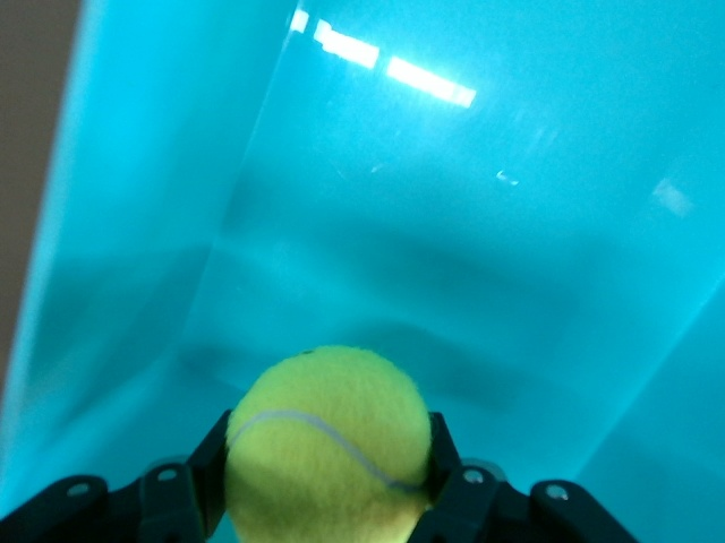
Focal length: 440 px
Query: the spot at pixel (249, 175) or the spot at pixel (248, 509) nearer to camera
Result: The spot at pixel (248, 509)
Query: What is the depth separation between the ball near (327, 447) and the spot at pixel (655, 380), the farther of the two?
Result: 4 in
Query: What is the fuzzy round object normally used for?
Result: It is a tennis ball, normally used for playing tennis.
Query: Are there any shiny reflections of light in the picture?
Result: Yes, there are bright white reflections on the blue surface.
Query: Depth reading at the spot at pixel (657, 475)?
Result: 7 in
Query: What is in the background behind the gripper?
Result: The inside of a glossy blue container
